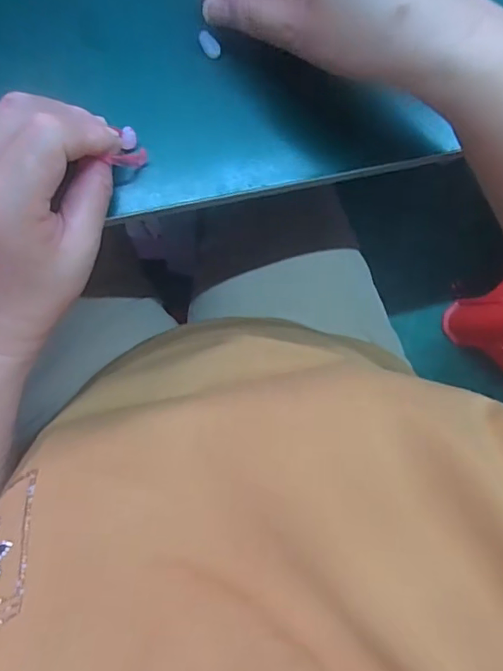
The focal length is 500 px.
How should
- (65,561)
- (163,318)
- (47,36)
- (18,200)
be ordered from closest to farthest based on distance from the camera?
(65,561) < (18,200) < (47,36) < (163,318)

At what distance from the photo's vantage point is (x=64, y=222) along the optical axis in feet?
0.881

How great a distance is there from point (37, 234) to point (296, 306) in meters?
0.291

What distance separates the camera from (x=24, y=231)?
23.6cm

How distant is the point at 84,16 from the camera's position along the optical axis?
302 mm

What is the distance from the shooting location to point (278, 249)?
1.800 ft

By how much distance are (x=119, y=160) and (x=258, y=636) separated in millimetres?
247

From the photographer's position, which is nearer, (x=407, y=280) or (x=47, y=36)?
(x=47, y=36)

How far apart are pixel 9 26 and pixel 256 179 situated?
170 mm

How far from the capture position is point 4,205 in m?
0.227

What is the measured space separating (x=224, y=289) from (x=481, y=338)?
81.0cm

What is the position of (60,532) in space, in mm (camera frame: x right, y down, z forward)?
(-81, 84, 213)

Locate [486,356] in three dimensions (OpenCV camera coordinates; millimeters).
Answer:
(519, 45, 1111)

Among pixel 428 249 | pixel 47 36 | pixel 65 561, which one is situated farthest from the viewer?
pixel 428 249

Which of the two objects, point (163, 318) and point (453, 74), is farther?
point (163, 318)

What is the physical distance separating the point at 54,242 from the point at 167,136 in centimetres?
10.6

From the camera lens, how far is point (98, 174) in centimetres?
27.3

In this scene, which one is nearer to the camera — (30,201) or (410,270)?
(30,201)

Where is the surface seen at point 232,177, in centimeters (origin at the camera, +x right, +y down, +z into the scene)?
(-1.2, -10.0, 31.7)

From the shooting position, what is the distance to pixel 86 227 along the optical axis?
27.3cm

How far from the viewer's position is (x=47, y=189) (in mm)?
238

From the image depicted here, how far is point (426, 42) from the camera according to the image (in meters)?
0.230

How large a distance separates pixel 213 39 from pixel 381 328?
319 mm
